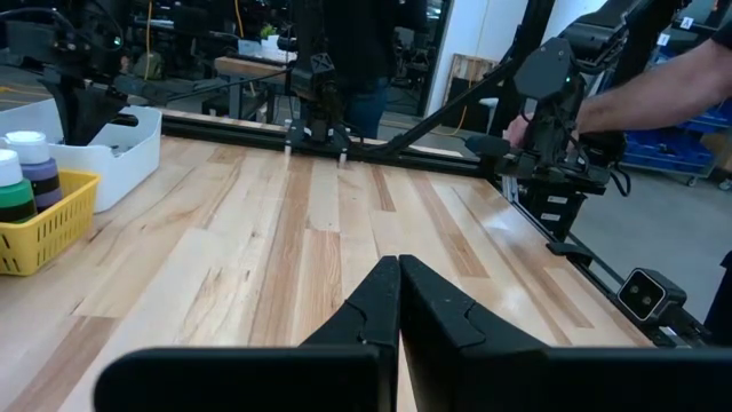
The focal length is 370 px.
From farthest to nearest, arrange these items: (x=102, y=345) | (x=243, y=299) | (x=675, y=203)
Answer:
(x=675, y=203) → (x=243, y=299) → (x=102, y=345)

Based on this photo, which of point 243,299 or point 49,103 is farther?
point 49,103

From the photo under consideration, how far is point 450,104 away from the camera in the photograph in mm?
721

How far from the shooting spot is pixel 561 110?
0.497 metres

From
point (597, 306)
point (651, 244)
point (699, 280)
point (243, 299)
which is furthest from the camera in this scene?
point (651, 244)

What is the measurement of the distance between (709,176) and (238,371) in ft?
21.289

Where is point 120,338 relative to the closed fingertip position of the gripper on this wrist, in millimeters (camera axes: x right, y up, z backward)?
(-196, -77, -165)

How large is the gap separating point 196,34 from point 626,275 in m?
4.242

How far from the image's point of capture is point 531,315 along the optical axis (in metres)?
0.389

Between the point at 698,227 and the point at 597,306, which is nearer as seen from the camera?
the point at 597,306

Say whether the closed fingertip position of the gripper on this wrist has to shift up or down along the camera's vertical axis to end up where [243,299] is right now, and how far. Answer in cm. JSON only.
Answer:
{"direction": "down", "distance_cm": 6.2}

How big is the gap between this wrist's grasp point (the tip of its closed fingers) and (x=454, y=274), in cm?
34.2

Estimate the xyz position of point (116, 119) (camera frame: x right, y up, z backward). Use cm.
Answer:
(-36.9, 13.2, -53.6)

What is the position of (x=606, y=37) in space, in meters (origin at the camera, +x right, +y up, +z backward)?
(0.303, 0.219, -0.466)

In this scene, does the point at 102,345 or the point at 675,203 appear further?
the point at 675,203

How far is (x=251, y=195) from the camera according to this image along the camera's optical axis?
1.726 ft

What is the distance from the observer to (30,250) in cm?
29.8

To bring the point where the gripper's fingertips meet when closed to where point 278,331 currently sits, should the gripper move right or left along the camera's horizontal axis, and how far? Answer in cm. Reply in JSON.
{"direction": "left", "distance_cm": 8.5}

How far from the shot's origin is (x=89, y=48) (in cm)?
40.0

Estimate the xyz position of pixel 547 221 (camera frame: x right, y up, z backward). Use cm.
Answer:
(40.3, -2.6, -83.1)

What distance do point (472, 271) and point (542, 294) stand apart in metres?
0.081

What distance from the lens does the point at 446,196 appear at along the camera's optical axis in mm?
660

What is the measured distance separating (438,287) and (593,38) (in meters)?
0.536

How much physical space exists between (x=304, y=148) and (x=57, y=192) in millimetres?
418

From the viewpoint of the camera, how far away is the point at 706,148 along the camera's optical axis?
449.2cm

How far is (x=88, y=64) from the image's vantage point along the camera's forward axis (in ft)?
1.333

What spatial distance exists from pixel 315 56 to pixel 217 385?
2.207 feet
